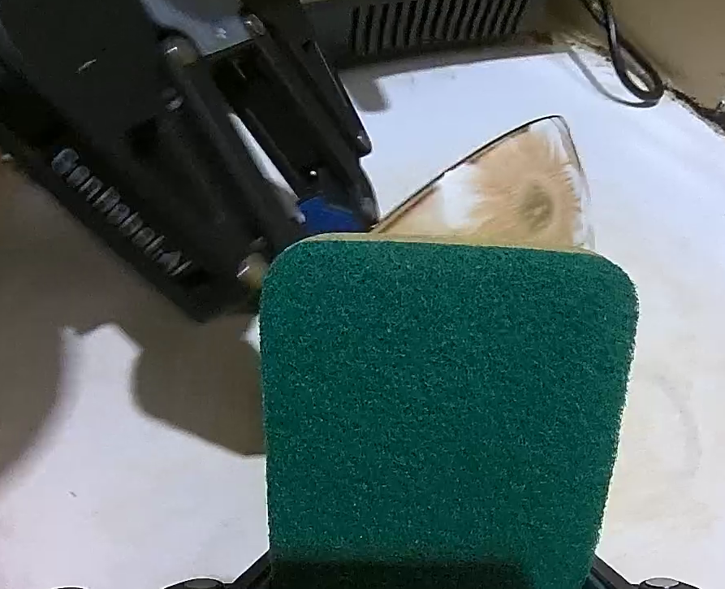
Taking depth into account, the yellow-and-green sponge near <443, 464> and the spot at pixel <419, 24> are 375 mm apart.
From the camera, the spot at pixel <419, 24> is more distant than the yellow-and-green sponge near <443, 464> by 303 mm.
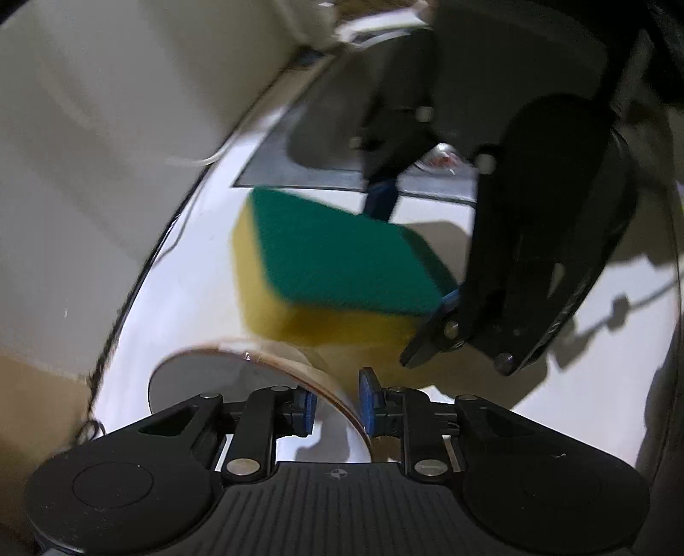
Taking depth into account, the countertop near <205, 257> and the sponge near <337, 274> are 240 mm apart.
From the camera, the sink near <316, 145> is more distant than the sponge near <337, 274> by 202 mm.
